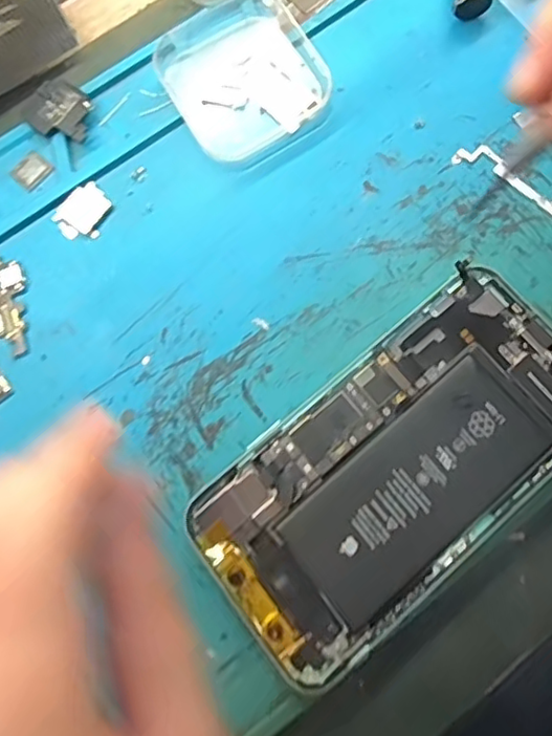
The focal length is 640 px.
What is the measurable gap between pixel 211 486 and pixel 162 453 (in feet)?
0.08

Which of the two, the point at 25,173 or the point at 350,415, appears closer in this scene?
the point at 350,415

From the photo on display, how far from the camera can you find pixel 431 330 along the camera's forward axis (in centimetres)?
24.4

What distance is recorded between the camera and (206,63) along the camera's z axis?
0.26 meters

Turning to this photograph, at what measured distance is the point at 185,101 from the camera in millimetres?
263

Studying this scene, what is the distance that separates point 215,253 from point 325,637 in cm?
14.4

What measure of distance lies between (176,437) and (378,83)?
172 millimetres

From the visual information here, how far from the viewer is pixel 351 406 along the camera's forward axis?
0.787 feet

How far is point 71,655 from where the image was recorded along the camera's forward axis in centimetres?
12.4

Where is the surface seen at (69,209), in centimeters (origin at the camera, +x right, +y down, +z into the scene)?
(-8.6, -6.7, 26.2)

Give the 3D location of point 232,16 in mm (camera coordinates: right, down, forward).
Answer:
(-20, -158, 267)

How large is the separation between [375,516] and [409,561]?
18mm

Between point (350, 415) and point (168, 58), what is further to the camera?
point (168, 58)

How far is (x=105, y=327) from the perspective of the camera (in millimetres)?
257

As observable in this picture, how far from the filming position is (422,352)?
0.24 m

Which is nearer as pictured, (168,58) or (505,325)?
(505,325)

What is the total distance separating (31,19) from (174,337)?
0.489 feet

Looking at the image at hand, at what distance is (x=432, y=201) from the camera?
25.5 cm

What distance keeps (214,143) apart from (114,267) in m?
0.07

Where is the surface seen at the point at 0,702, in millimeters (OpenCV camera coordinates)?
(-45, 54, 118)

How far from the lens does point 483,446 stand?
233 millimetres
